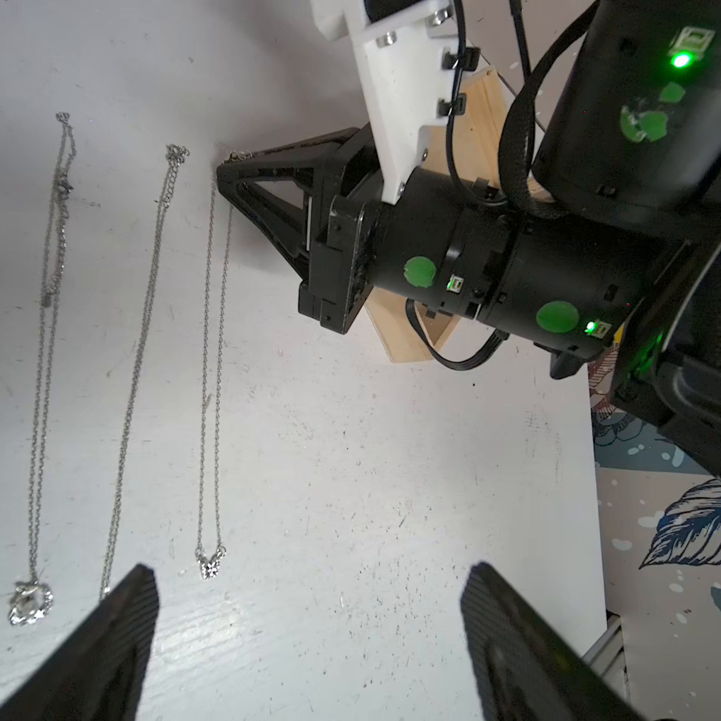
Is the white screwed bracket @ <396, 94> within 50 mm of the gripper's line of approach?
no
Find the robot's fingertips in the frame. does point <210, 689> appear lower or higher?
lower
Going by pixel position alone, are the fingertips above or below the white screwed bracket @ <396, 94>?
below
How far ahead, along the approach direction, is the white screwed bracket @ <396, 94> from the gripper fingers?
about 4.6 in
